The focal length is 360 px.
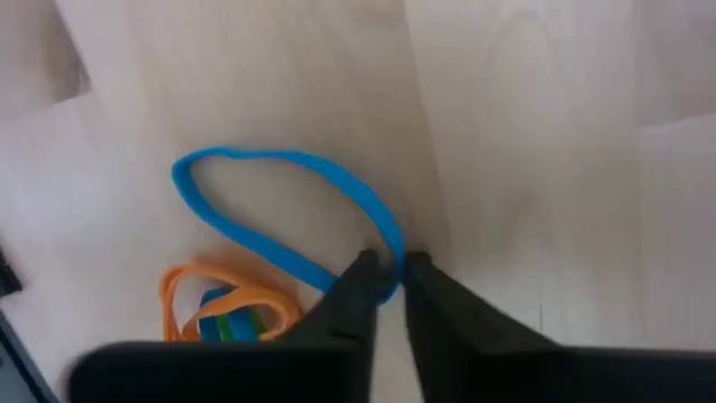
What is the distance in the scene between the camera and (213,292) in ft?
0.357

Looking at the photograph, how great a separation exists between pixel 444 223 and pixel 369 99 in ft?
0.118

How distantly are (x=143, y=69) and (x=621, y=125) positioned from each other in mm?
116

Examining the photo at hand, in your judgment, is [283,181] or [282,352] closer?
[282,352]

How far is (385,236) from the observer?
97 millimetres

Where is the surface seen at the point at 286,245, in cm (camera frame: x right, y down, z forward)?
(-2.1, 1.2, 10.4)

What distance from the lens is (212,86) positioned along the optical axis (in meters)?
0.092

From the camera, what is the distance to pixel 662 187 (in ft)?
0.262

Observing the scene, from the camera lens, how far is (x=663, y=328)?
9.1cm

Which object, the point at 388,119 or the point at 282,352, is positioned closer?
the point at 282,352

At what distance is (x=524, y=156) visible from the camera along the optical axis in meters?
0.083

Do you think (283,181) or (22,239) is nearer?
(283,181)

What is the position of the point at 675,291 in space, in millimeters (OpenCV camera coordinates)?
(76, 21, 87)

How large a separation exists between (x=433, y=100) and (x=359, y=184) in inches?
1.07

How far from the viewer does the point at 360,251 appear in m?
0.100

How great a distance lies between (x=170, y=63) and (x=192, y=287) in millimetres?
66

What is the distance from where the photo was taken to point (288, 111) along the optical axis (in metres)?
0.091
